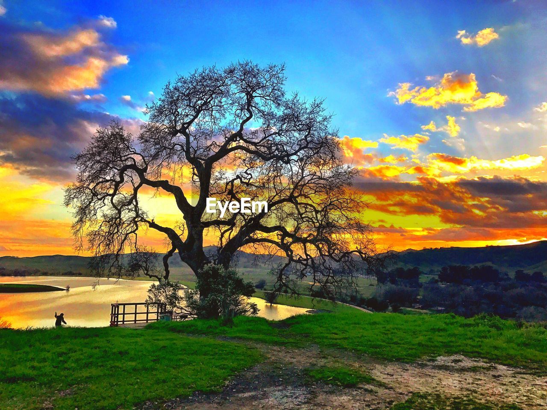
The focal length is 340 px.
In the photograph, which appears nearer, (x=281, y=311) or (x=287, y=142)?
(x=287, y=142)

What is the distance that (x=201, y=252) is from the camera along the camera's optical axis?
2411 centimetres

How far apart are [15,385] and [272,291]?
17.1m

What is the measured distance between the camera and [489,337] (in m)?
16.0

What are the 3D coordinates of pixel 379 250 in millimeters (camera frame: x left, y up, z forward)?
(-7080, -3006, 22453)

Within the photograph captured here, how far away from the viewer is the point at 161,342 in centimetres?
1462

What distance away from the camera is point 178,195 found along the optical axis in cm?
2483

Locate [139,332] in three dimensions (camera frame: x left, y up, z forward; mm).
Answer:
(7117, -6753, 17891)

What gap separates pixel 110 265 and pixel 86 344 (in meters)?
10.6

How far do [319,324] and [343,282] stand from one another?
4.63 metres

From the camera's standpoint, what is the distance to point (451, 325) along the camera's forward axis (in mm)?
18188

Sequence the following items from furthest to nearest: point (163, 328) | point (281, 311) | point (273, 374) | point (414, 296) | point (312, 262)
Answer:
point (414, 296), point (281, 311), point (312, 262), point (163, 328), point (273, 374)

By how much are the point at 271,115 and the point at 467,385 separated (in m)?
19.8

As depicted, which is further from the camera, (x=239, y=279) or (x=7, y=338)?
(x=239, y=279)

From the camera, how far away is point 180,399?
28.9ft

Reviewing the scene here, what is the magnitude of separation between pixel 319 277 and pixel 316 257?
1.62 metres

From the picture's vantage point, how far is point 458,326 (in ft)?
59.5

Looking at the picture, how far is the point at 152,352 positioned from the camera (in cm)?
1300

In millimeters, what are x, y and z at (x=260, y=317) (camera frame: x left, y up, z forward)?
(866, -7268, 21656)

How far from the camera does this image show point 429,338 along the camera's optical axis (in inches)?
633

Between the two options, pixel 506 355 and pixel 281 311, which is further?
pixel 281 311

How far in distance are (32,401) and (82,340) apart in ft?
19.9

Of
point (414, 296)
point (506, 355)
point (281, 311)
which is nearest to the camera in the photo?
point (506, 355)
